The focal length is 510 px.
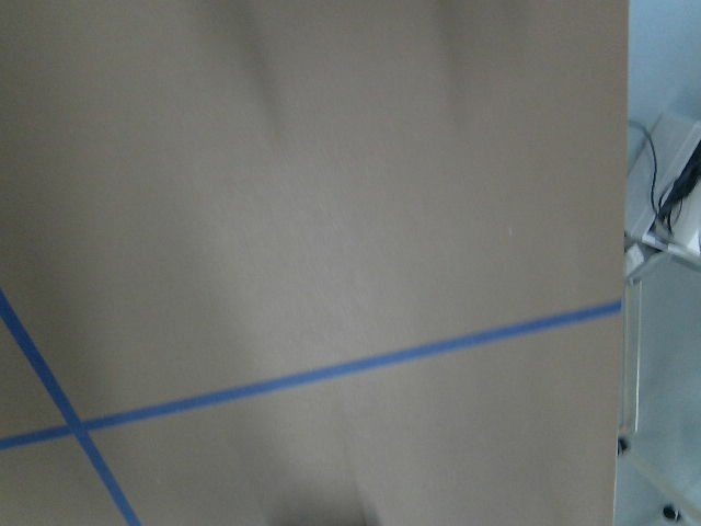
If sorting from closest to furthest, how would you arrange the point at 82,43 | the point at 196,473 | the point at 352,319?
1. the point at 82,43
2. the point at 352,319
3. the point at 196,473

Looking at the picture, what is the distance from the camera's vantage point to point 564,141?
30.7 cm

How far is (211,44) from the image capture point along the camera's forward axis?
27.0cm

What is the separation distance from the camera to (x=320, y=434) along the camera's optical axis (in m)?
0.385

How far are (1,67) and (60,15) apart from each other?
0.044m

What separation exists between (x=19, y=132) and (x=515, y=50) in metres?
0.281

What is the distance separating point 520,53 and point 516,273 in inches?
5.48

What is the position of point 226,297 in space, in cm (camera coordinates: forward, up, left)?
(33.3, -2.4, 8.2)

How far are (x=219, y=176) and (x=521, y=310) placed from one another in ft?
0.730

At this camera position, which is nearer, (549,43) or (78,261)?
(549,43)

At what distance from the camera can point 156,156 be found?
11.52 inches

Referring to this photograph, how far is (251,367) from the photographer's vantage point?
14.00 inches

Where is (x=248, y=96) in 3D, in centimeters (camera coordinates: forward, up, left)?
(28.3, 9.2, 5.7)

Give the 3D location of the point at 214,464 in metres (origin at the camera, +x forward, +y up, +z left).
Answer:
(0.389, -0.156, 0.105)

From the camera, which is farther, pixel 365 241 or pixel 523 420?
pixel 523 420

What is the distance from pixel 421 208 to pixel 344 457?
0.209 metres

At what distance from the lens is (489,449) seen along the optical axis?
408 millimetres

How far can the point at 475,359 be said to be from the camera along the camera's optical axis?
1.213 feet

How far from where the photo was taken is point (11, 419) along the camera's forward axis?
358 millimetres

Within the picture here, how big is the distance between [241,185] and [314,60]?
0.274ft

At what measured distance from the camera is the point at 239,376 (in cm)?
35.8

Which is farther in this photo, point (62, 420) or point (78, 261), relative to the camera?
point (62, 420)

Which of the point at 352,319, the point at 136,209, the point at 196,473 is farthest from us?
the point at 196,473
